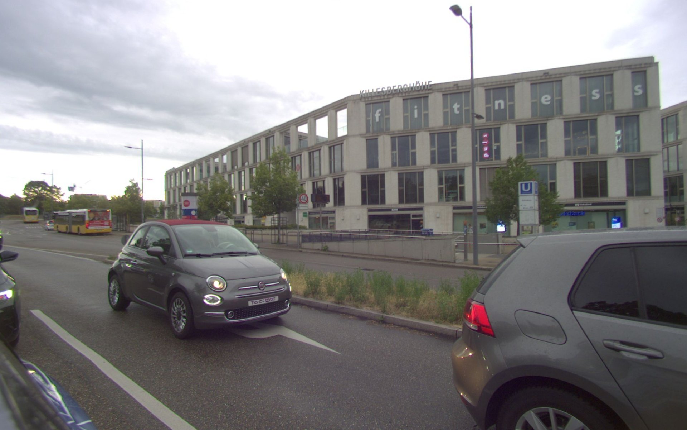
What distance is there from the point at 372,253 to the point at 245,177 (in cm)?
4685

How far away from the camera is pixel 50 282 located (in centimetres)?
899

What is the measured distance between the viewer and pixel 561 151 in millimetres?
34378

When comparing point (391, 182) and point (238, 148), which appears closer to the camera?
point (391, 182)

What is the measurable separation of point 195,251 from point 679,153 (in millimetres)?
62443

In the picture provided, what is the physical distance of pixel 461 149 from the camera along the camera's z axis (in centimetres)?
3715

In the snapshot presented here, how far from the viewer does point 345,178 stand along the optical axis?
135ft

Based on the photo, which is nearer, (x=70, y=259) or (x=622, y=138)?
(x=70, y=259)

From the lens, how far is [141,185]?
39.4 meters

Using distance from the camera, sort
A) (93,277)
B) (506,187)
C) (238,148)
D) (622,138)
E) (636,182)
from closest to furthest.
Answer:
1. (93,277)
2. (506,187)
3. (636,182)
4. (622,138)
5. (238,148)

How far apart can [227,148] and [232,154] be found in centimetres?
236

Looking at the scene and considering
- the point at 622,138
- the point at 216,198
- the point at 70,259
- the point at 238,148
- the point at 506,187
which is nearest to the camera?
the point at 70,259

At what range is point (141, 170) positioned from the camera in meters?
39.5

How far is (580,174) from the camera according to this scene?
34114mm

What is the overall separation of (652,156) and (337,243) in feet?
105

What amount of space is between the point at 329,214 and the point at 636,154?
101ft

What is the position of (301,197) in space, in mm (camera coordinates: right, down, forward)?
(-2557, -1114, 24575)

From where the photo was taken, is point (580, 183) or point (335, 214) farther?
point (335, 214)

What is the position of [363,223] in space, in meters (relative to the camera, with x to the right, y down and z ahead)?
(2.82, 1.00, 40.10)

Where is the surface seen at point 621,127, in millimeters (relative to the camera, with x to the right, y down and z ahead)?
(26392, -7824, 33264)

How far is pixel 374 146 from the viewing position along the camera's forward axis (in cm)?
4357

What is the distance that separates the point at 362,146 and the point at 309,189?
392 inches

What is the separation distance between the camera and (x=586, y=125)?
34.1m
